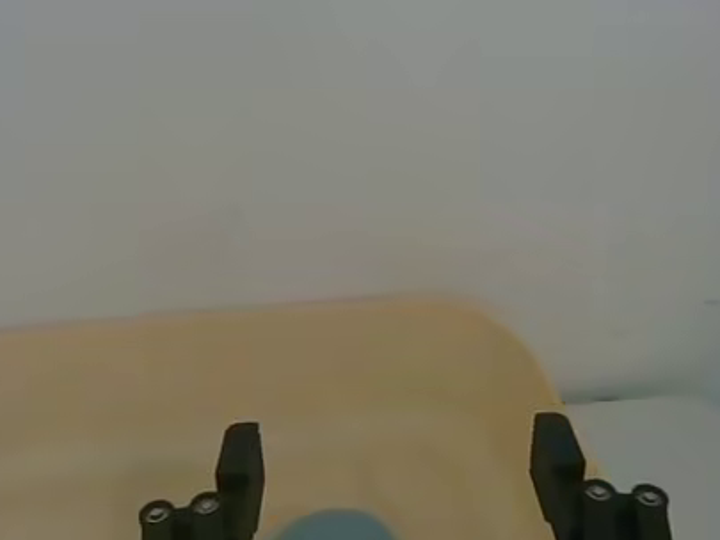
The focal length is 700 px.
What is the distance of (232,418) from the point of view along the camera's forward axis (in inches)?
13.93

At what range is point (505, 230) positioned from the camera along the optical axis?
316 millimetres

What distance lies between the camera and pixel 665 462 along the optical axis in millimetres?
373

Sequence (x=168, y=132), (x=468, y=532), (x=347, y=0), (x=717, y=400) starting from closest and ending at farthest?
(x=347, y=0) < (x=168, y=132) < (x=468, y=532) < (x=717, y=400)

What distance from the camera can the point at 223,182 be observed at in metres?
0.289

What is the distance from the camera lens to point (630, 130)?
0.931 feet

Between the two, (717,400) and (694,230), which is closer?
(694,230)

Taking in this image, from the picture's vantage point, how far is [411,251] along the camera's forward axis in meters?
0.320

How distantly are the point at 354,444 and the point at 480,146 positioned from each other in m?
0.161

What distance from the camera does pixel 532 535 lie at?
0.307 meters

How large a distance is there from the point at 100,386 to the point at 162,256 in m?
0.076

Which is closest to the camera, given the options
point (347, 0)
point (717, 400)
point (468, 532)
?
point (347, 0)

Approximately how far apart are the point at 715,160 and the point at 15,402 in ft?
1.107

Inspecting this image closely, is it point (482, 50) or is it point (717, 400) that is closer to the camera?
point (482, 50)

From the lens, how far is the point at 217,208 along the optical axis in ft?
0.972

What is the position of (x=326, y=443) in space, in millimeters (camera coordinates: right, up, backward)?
(-17, -87, -351)

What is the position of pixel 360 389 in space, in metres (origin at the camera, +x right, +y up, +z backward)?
(0.000, -0.061, -0.355)

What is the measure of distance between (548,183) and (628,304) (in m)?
0.101

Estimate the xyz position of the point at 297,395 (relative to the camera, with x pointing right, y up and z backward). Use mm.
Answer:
(-31, -63, -352)

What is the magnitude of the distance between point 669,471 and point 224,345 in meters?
0.244

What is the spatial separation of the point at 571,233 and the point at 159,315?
193mm

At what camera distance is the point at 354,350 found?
34.3 cm

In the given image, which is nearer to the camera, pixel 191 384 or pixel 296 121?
pixel 296 121
